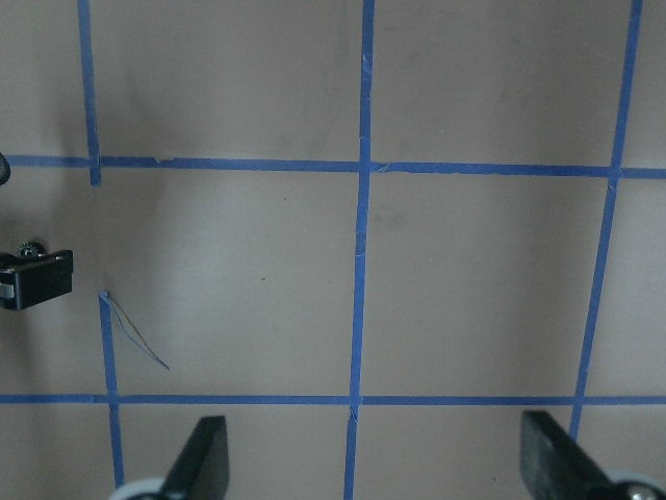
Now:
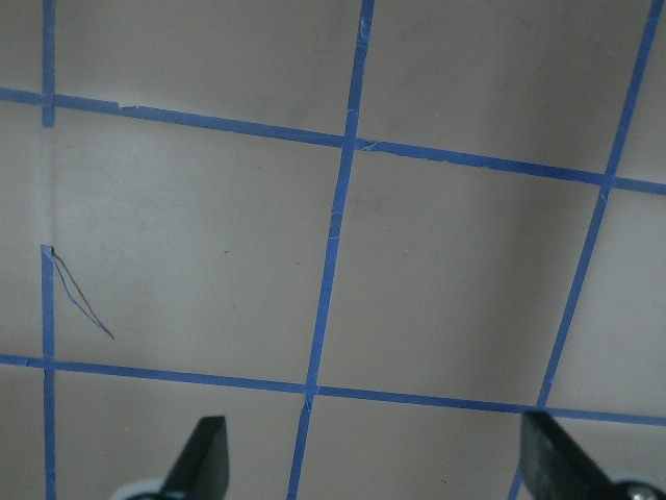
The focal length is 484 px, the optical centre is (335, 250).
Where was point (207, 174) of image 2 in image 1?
[239, 210]
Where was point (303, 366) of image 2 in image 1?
[345, 378]
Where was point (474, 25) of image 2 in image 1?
[467, 46]
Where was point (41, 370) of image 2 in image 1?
[106, 405]
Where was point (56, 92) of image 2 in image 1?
[100, 154]
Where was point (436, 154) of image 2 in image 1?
[447, 167]
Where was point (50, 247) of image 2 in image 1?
[106, 291]
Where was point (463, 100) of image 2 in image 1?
[466, 115]
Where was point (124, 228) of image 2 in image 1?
[170, 268]
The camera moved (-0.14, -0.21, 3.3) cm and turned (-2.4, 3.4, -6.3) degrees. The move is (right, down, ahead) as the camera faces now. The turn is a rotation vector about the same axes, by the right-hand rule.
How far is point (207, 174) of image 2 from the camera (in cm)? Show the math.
In image 1: (239, 210)
Lens distortion: small
Without the rotation = (239, 210) rotated by (2.4, -3.4, 6.3) degrees = (214, 177)
Parallax in x = 214 − 207 = 7 px, too small to triangulate
Estimated depth ≈ 41.3 cm
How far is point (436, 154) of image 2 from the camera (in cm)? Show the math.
In image 1: (447, 167)
Lens distortion: small
Without the rotation = (447, 167) rotated by (2.4, -3.4, 6.3) degrees = (427, 158)
Parallax in x = 427 − 436 = -9 px, too small to triangulate
Estimated depth ≈ 42.2 cm
